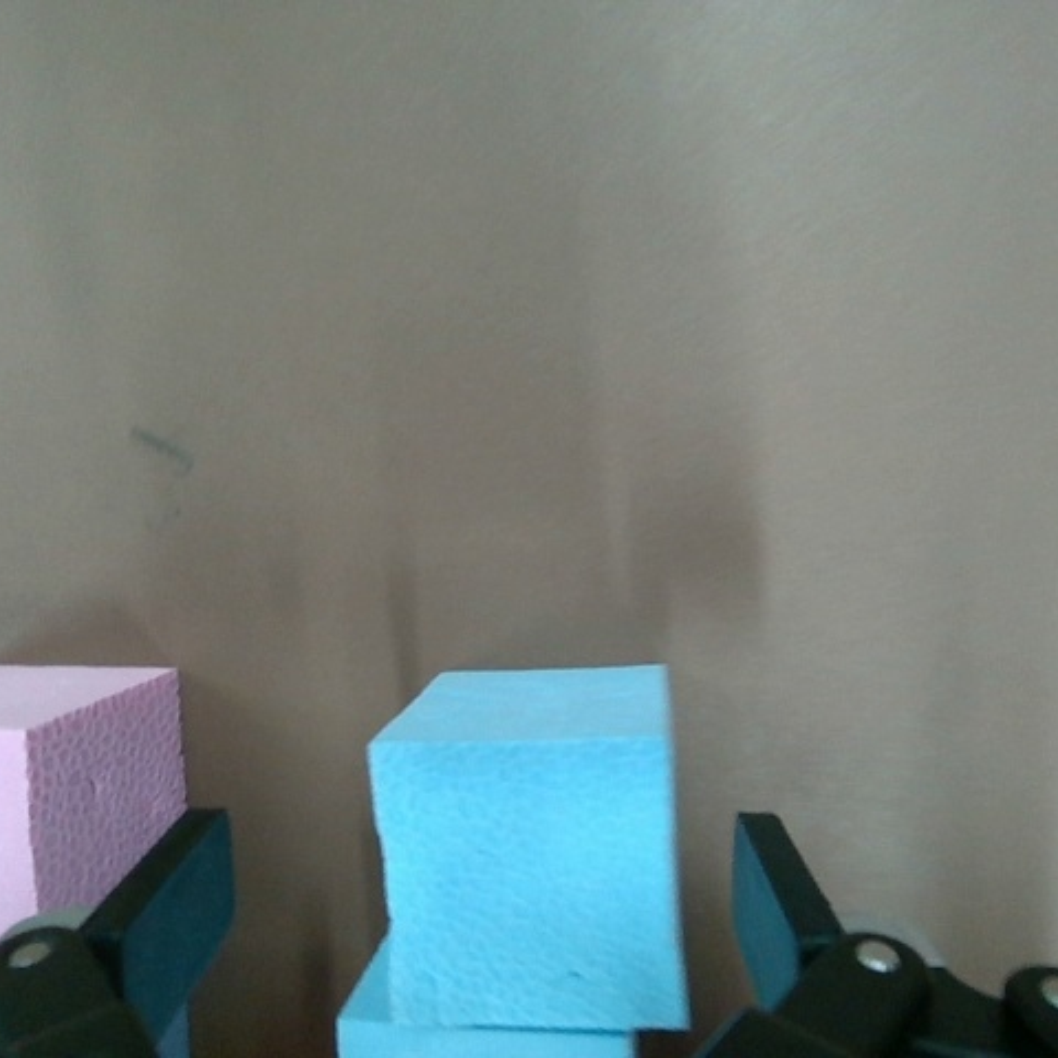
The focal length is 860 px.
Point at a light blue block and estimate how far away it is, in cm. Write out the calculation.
Pixel: (521, 783)
Endpoints: (385, 861), (673, 844)
Apparent size = sqrt((673 - 385)^2 + (861 - 844)^2) = 289 px
True size ≈ 5.5 cm
Distance = focal length * true size / apparent size = 860 * 5.5 / 289 = 16.4 cm
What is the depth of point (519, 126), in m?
0.213
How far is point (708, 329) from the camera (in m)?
0.211
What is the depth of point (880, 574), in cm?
21.0
